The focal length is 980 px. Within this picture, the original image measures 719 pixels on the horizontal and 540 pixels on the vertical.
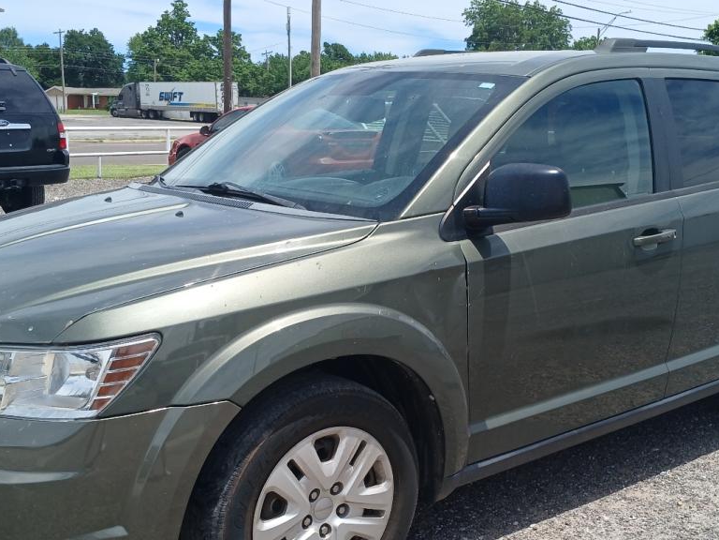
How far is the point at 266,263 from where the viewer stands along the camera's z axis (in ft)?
9.65

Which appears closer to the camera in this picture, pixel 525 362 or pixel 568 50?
pixel 525 362

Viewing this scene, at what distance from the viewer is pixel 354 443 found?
10.0 feet

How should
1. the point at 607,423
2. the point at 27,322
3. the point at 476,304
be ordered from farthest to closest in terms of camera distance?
the point at 607,423, the point at 476,304, the point at 27,322

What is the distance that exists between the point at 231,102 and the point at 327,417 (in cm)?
3062

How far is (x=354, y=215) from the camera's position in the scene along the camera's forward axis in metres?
3.32

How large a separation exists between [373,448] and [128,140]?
33.8 m

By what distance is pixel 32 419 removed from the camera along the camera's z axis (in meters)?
2.59

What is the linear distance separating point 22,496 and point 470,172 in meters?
1.77

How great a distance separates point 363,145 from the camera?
147 inches

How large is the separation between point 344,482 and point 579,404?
46.3 inches

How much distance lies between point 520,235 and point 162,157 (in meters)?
19.4

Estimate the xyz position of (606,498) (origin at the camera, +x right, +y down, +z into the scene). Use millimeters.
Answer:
(1049, 969, 4113)

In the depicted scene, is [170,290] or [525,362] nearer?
[170,290]

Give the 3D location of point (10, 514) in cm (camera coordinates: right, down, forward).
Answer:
(-91, 64, 259)

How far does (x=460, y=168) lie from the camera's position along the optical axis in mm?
3401

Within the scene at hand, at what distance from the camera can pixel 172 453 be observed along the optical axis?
2677 millimetres

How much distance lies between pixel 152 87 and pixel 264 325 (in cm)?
7329

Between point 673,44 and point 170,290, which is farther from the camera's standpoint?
point 673,44

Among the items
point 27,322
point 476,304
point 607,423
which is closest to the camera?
point 27,322

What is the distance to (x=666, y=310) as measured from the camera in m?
4.02

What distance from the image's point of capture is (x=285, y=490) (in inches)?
115

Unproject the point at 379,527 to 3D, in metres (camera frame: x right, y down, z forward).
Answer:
(0.07, 0.83, 3.16)
